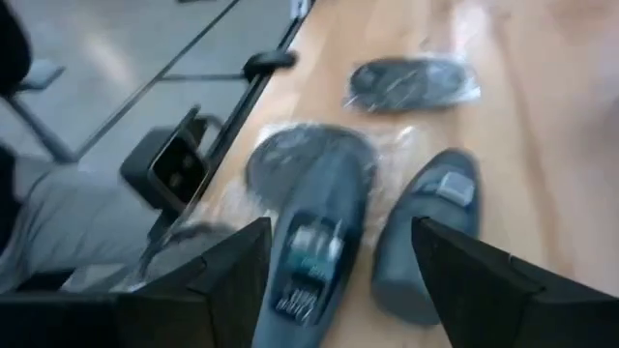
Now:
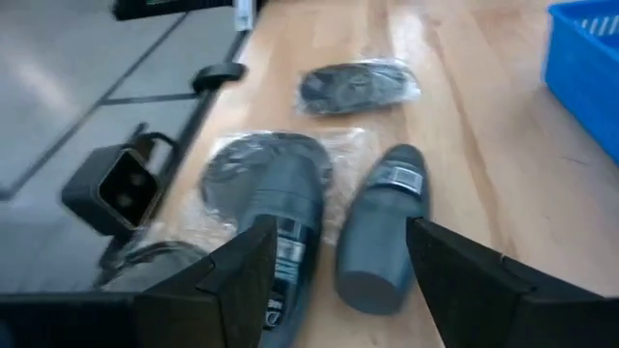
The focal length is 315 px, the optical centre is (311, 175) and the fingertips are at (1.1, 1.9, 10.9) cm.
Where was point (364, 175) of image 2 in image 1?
[410, 177]
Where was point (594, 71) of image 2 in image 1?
out of view
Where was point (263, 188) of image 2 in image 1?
[307, 184]
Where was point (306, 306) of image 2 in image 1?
[337, 308]
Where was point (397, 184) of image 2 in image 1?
[445, 190]
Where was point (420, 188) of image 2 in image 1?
[470, 197]
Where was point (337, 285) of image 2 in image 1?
[371, 290]
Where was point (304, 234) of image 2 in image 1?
[343, 234]
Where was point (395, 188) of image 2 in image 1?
[441, 194]
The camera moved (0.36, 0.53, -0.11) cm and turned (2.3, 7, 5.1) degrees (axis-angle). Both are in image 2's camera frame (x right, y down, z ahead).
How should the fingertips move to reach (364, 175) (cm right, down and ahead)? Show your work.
In image 1: (410, 177)
Lens distortion: small
Without the rotation = (410, 177) rotated by (-2.3, -7, -5.1) degrees = (370, 183)
Shift in y = 183 − 175 = 8 px, too small to triangulate
Depth ≈ 22.1 cm
Right of the camera = (x − centre x) × depth / focal length = (364 − 311) × 22.1 / 315 = 3.7 cm
Down from the camera = (y − centre y) × depth / focal length = (175 − 175) × 22.1 / 315 = 0.0 cm
From the fingertips = (right, down, depth) − fingertips = (3.7, 0.0, 22.1) − (1.1, 1.9, 10.9) = (2.6, -1.9, 11.2) cm
Is that point where the fingertips would close? no
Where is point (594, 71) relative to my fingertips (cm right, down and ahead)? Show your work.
In image 1: out of view, so can't triangulate
Depth ≈ 19.3 cm
Right of the camera ≈ 17.5 cm
Down from the camera ≈ -6.5 cm
From the fingertips = (right, down, depth) − fingertips = (17.5, -6.5, 19.3) − (1.1, 1.9, 10.9) = (16.4, -8.4, 8.4) cm
Is that point where the fingertips would close? no
